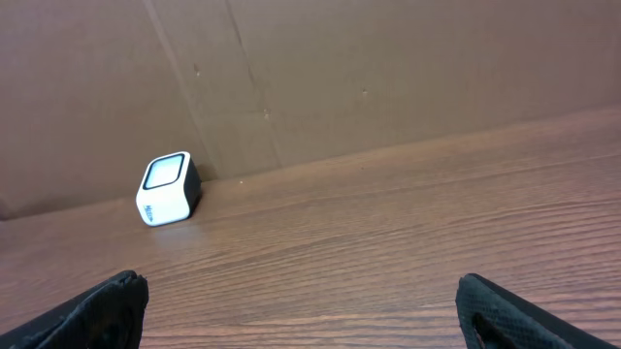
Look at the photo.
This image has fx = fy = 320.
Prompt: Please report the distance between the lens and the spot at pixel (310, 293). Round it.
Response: 0.33 meters

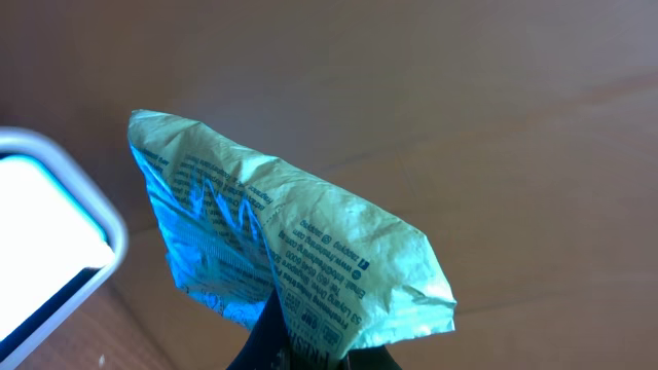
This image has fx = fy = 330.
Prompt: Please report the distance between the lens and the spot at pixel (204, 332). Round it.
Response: 0.28 meters

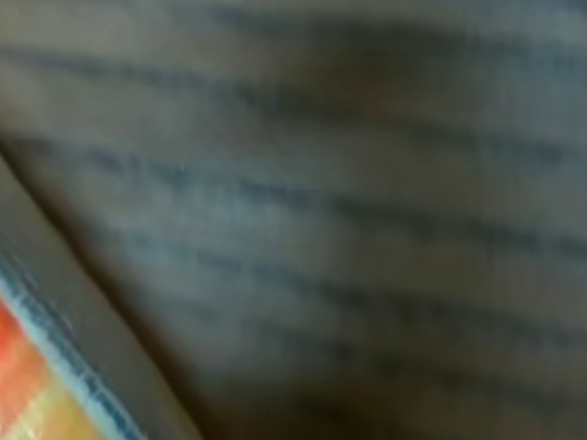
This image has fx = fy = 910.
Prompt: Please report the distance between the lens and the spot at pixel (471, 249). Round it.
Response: 0.10 meters

